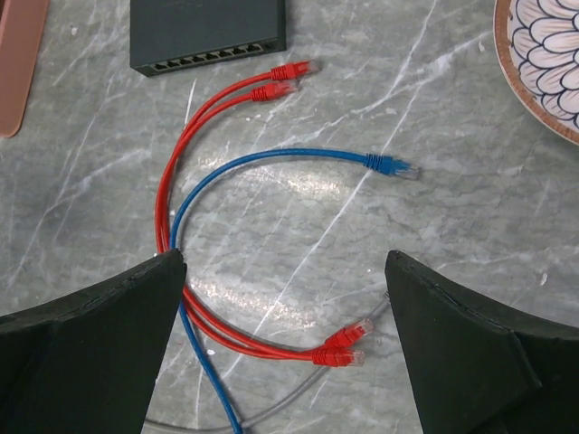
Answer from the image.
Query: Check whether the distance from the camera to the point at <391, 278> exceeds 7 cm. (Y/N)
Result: Y
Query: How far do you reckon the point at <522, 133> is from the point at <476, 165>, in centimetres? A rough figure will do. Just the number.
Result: 4
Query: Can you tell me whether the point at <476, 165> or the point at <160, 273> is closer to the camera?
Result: point at <160, 273>
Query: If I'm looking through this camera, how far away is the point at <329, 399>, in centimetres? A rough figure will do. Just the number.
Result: 31
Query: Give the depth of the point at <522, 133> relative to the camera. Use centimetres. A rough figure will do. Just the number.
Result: 27
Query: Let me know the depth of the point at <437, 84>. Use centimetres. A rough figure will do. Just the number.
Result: 29
